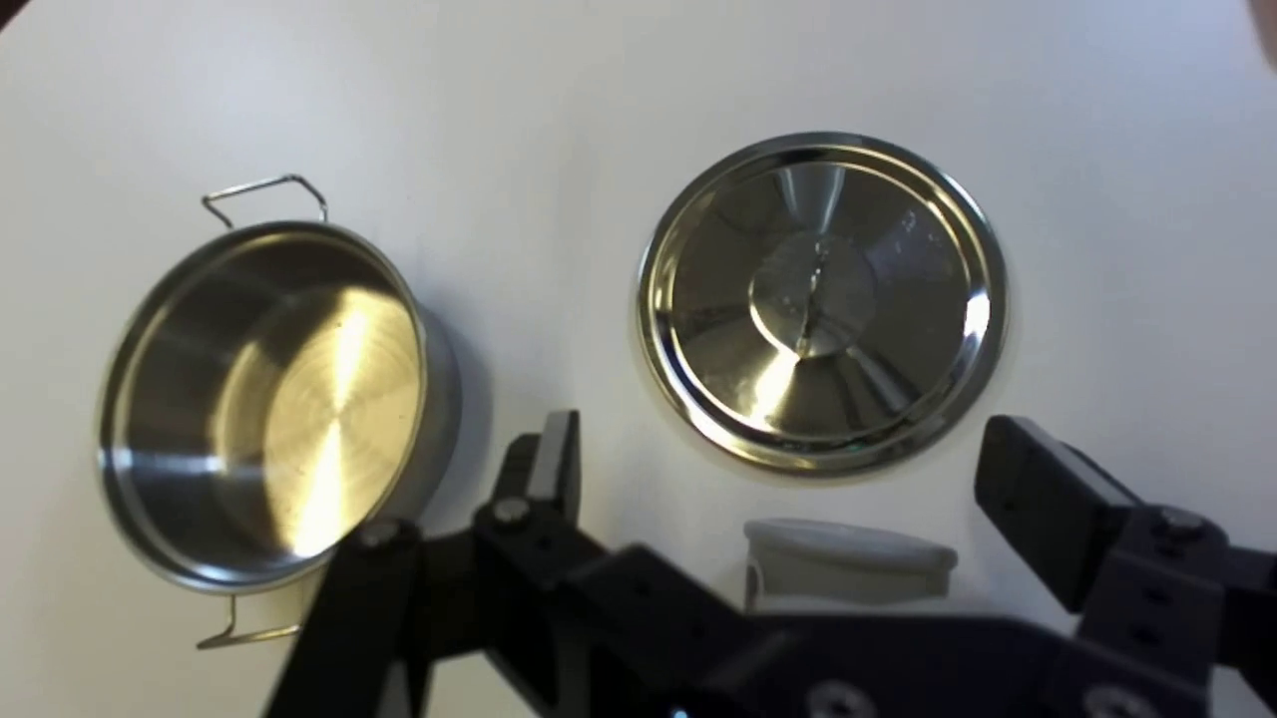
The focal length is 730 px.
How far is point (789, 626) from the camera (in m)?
0.092
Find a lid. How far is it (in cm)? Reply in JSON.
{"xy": [822, 285], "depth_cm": 20.6}
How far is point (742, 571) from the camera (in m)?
0.195
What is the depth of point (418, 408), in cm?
18.7
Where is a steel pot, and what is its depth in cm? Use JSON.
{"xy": [281, 405], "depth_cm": 23.0}
